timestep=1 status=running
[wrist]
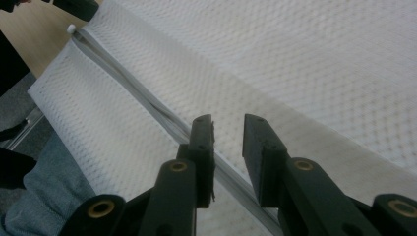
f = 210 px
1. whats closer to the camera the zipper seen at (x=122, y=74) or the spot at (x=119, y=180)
The spot at (x=119, y=180)
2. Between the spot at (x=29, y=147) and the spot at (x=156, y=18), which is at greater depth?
The spot at (x=29, y=147)
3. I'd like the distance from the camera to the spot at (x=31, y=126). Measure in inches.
42.3 inches
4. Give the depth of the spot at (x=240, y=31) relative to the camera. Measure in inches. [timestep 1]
7.9 inches
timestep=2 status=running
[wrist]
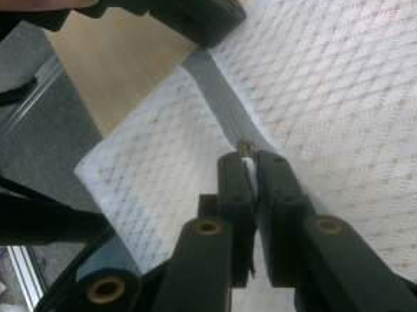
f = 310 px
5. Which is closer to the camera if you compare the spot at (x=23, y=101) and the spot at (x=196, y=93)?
The spot at (x=196, y=93)
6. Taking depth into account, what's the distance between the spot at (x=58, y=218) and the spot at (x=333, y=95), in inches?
13.2 inches
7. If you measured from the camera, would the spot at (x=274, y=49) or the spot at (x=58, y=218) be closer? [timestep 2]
The spot at (x=274, y=49)
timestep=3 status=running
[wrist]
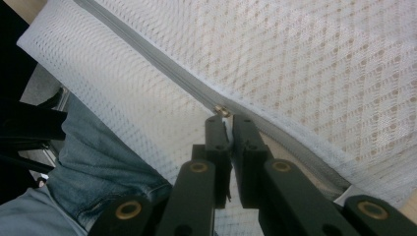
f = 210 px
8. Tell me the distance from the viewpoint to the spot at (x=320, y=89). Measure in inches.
5.5 inches
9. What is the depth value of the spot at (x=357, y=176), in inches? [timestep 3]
4.6 inches
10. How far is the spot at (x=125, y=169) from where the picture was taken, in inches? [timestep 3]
11.1 inches
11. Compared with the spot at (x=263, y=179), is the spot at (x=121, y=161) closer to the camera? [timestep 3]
No
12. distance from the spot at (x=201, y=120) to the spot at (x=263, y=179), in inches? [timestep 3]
4.1 inches
